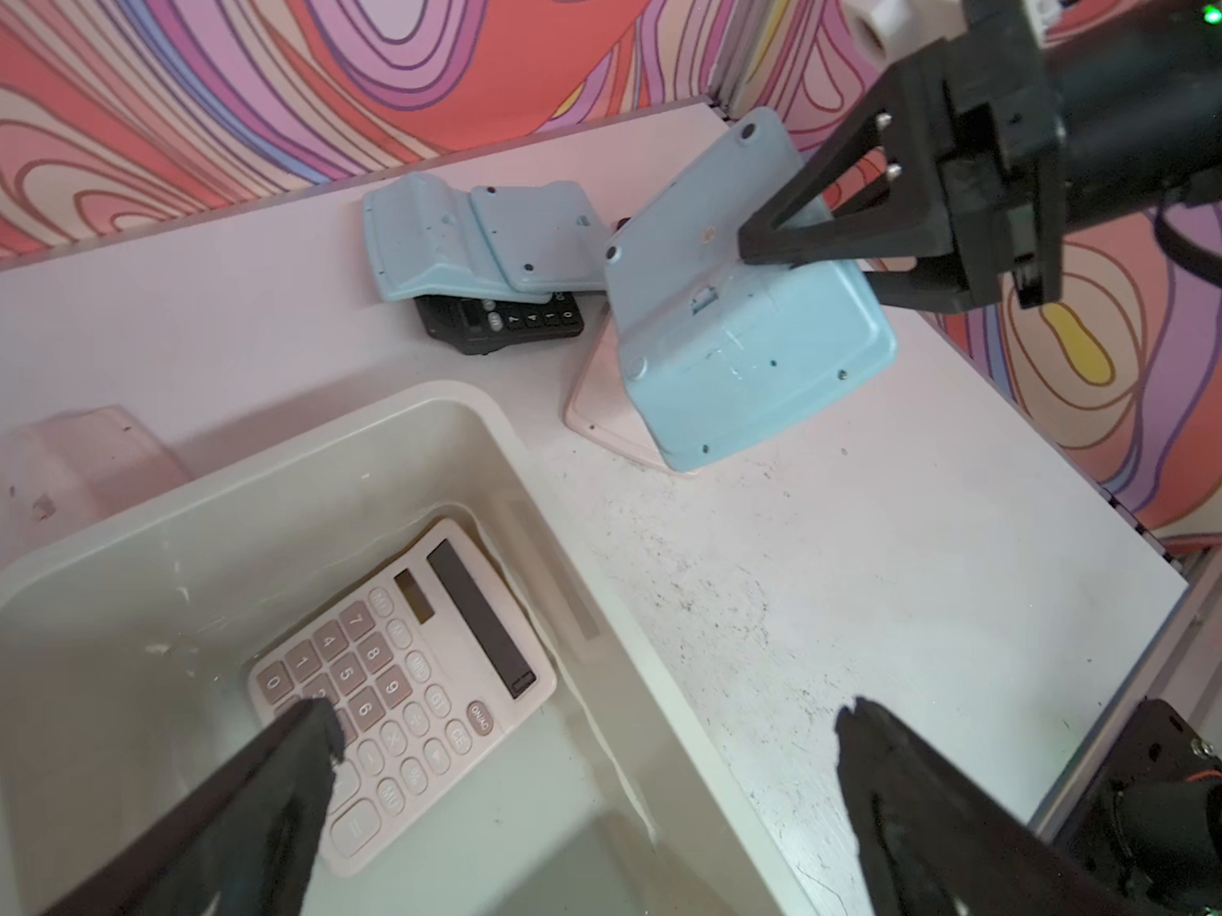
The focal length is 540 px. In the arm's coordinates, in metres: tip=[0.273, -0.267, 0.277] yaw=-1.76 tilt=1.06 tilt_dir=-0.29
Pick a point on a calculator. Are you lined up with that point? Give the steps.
Calculator: pixel (422, 654)
Going straight down, the gripper lands at: (501, 780)
Error right in the picture: about -0.051 m
Error up in the picture: about 0.057 m
Picture right, in the arm's axes = (cos(yaw), sin(yaw)) = (cos(-1.76), sin(-1.76)) = (-0.188, -0.982)
Picture up, in the arm's axes = (-sin(yaw), cos(yaw)) = (0.982, -0.188)
Move = error right * picture right + error up * picture up = -0.051 * (-0.188, -0.982) + 0.057 * (0.982, -0.188) = (0.066, 0.039) m
Goal = tip + move = (0.273, -0.267) + (0.066, 0.039) = (0.339, -0.228) m
Length of the move = sqrt(0.066^2 + 0.039^2) = 0.077 m
Lined up (within 0.02 m)? 0.077 >= 0.02, so no
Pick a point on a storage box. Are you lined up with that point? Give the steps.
Storage box: pixel (103, 645)
Going straight down, the gripper lands at: (501, 780)
Error right in the picture: about -0.184 m
Error up in the picture: about 0.044 m
Picture right, in the arm's axes = (cos(yaw), sin(yaw)) = (cos(-1.76), sin(-1.76)) = (-0.188, -0.982)
Picture up, in the arm's axes = (-sin(yaw), cos(yaw)) = (0.982, -0.188)
Move = error right * picture right + error up * picture up = -0.184 * (-0.188, -0.982) + 0.044 * (0.982, -0.188) = (0.078, 0.172) m
Goal = tip + move = (0.273, -0.267) + (0.078, 0.172) = (0.351, -0.095) m
Length of the move = sqrt(0.078^2 + 0.172^2) = 0.189 m
Lined up (within 0.02 m)? 0.189 >= 0.02, so no
